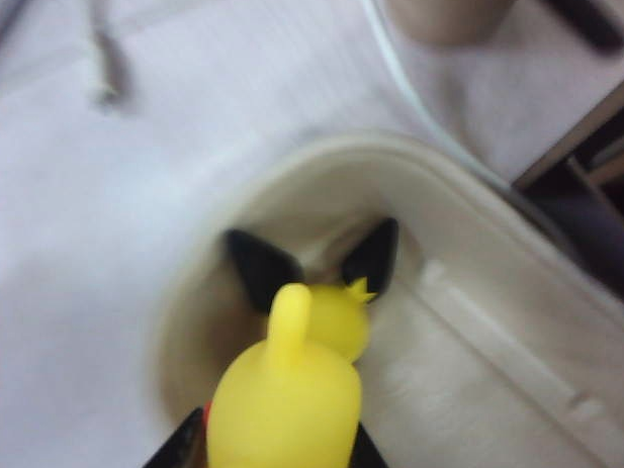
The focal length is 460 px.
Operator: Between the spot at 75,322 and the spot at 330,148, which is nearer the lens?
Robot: The spot at 330,148.
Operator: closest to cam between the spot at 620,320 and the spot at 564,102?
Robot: The spot at 620,320.
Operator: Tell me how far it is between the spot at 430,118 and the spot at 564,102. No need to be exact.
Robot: 5 cm.
